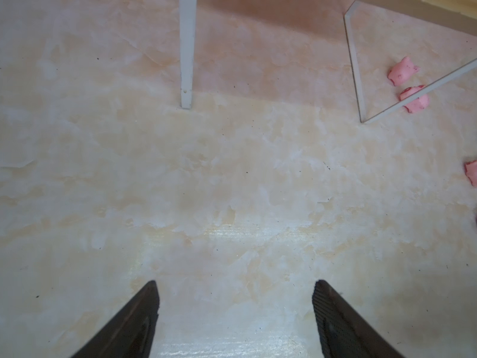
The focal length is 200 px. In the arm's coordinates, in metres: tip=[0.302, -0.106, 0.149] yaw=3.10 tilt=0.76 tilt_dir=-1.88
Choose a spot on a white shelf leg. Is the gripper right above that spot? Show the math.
White shelf leg: at (188, 52)
Where the gripper would land: (205, 256)
Offset right in the picture ≈ -0.030 m
Offset up in the picture ≈ 0.167 m
Picture right, in the arm's axes = (cos(yaw), sin(yaw)) = (cos(3.10), sin(3.10)) = (-0.999, 0.042)
Picture up, in the arm's axes = (-sin(yaw), cos(yaw)) = (-0.042, -0.999)
Move = offset right × picture right + offset up × picture up = -0.030 × (-0.999, 0.042) + 0.167 × (-0.042, -0.999) = (0.023, -0.168) m
New position = tip + move = (0.302, -0.106) + (0.023, -0.168) = (0.325, -0.274) m
Distance to move = √(0.023² + (-0.168)²) = 0.170 m
Lined up (within 0.02 m)? 0.170 ≥ 0.02, so no
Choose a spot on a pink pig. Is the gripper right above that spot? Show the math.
Pink pig: at (403, 70)
Where the gripper would land: (205, 256)
Offset right in the picture ≈ 0.329 m
Offset up in the picture ≈ 0.277 m
Picture right, in the arm's axes = (cos(yaw), sin(yaw)) = (cos(3.10), sin(3.10)) = (-0.999, 0.042)
Picture up, in the arm's axes = (-sin(yaw), cos(yaw)) = (-0.042, -0.999)
Move = offset right × picture right + offset up × picture up = 0.329 × (-0.999, 0.042) + 0.277 × (-0.042, -0.999) = (-0.340, -0.263) m
New position = tip + move = (0.302, -0.106) + (-0.340, -0.263) = (-0.038, -0.369) m
Distance to move = √((-0.340)² + (-0.263)²) = 0.430 m
Lined up (within 0.02 m)? 0.430 ≥ 0.02, so no
